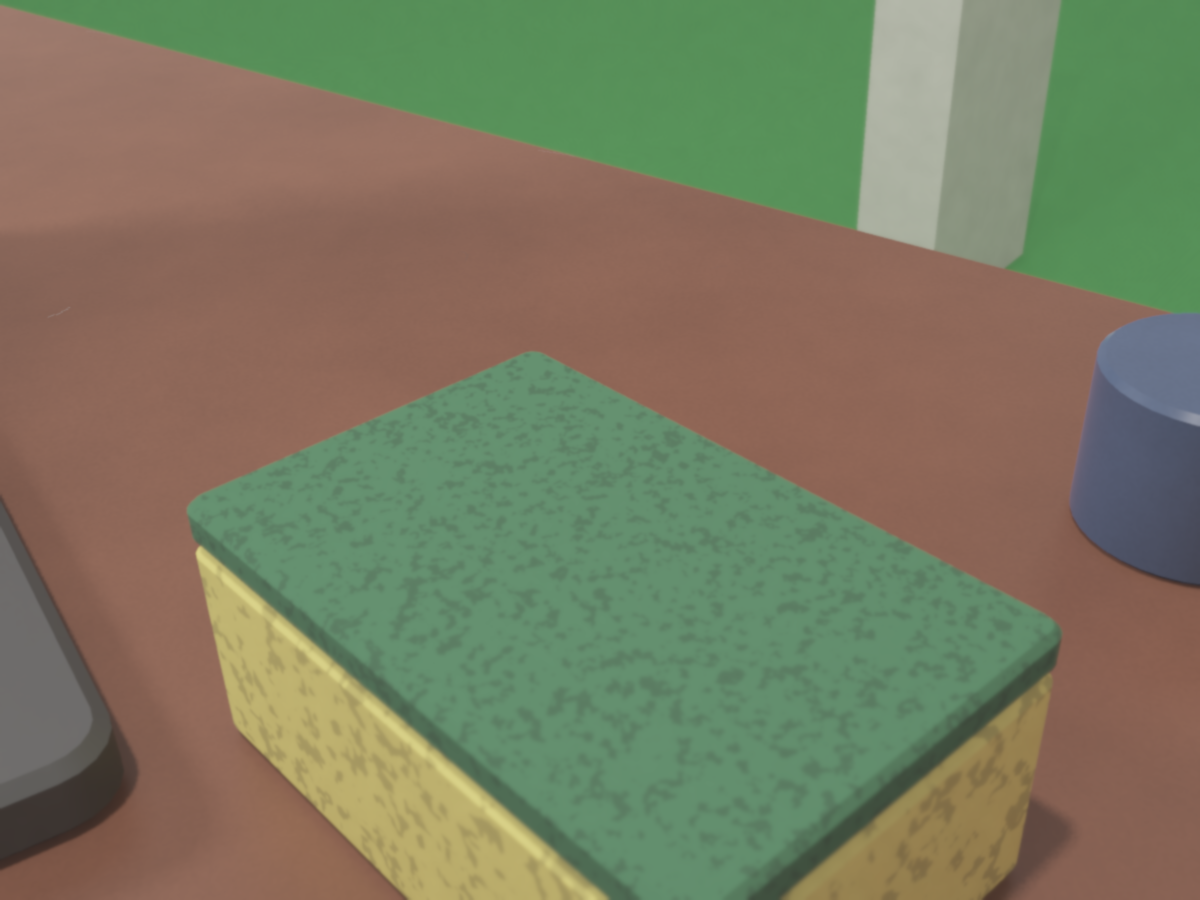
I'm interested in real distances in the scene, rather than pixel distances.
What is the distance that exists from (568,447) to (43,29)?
1.383 ft

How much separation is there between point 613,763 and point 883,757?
0.027m

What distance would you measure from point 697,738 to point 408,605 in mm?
39

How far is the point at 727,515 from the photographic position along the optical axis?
0.171 meters

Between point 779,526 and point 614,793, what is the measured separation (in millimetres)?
48

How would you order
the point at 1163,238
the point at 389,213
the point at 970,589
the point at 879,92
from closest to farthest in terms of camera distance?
1. the point at 970,589
2. the point at 389,213
3. the point at 879,92
4. the point at 1163,238

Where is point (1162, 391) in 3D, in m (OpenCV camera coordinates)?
(0.086, -0.009, 0.211)

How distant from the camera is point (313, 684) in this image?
0.540 feet

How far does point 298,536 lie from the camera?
169mm

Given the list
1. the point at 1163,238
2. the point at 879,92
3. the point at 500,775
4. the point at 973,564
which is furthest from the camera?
the point at 1163,238

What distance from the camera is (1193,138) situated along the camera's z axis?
9.540 ft

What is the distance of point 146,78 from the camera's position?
0.462 meters

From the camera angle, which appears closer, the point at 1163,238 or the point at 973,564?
the point at 973,564

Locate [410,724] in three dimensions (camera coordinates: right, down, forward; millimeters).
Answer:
(-20, 29, 147)

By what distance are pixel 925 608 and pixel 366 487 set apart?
0.072 metres

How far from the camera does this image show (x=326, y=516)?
17.2cm

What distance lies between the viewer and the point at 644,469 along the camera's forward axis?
180 mm

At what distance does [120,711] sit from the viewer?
20.1 centimetres

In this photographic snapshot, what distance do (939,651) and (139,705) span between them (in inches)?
4.65

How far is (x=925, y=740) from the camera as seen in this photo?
0.451 feet

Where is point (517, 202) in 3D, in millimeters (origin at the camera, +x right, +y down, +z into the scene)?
(-22, -65, 362)

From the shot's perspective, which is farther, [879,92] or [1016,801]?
[879,92]
